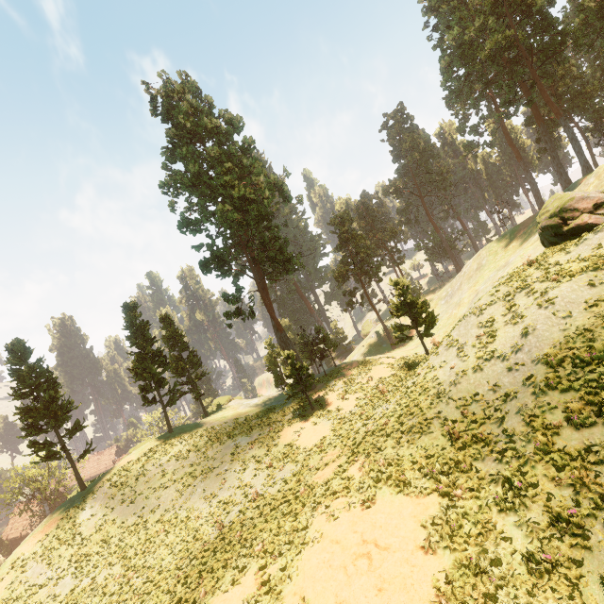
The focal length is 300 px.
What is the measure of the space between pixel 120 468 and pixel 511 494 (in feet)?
114

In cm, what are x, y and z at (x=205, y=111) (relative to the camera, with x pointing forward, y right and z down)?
(3688, -1181, -2322)

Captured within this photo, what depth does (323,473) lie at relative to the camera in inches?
695

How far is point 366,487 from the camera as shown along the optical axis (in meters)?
13.3

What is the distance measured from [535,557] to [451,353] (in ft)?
36.7

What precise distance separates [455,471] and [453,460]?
1.50 feet

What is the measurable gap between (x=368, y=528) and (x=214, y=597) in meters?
7.11

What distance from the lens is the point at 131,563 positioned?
20953mm

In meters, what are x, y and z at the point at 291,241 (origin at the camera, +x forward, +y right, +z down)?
(78.56, -2.82, -15.84)

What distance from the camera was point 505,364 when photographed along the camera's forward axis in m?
13.5

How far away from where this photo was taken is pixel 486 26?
3772 cm

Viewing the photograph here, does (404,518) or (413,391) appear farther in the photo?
(413,391)

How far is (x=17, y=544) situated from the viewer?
60375 millimetres

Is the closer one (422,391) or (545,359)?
(545,359)

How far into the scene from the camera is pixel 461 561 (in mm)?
8570

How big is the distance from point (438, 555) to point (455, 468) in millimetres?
3314

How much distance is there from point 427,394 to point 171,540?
2028 cm

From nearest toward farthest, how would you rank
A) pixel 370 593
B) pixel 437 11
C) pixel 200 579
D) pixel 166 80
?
pixel 370 593, pixel 200 579, pixel 166 80, pixel 437 11

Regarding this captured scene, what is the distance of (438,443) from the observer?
1324 centimetres

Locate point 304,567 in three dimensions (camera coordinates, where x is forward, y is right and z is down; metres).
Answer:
(11.34, 0.09, 9.97)

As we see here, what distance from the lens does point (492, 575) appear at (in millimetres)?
7645

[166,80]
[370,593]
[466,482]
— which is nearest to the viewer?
[370,593]

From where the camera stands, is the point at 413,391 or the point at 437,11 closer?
the point at 413,391
